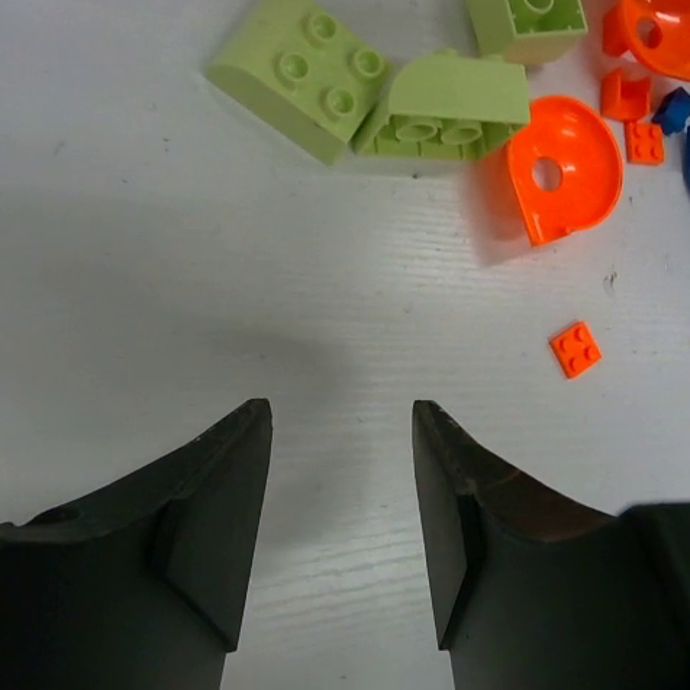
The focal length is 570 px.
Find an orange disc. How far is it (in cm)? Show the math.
Location: (566, 135)
Endpoints: (545, 97), (584, 228)
Apparent size = √((584 − 545)² + (228 − 97)²) = 137 px
Real size ≈ 4.6 cm
Distance = focal length × real size / apparent size = 570 × 4.6 / 137 = 19.1 cm
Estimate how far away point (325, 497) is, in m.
0.176
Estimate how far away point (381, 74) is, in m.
0.169
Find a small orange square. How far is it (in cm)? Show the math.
Location: (576, 348)
Endpoints: (566, 330), (586, 369)
Apparent size = √((586 − 566)² + (369 − 330)²) = 44 px
Real size ≈ 1.6 cm
Distance = focal length × real size / apparent size = 570 × 1.6 / 44 = 20.7 cm
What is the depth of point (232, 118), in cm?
17.6
